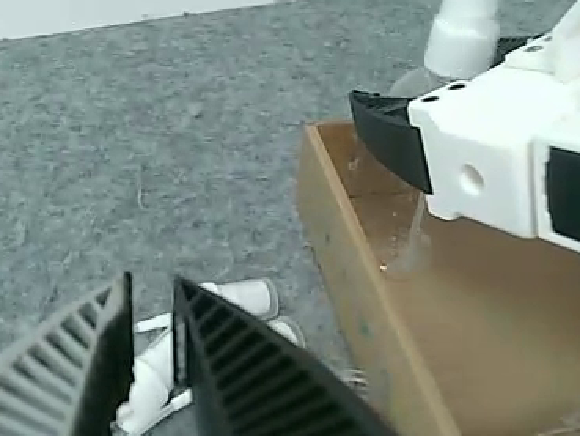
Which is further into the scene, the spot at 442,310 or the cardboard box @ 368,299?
spot at 442,310
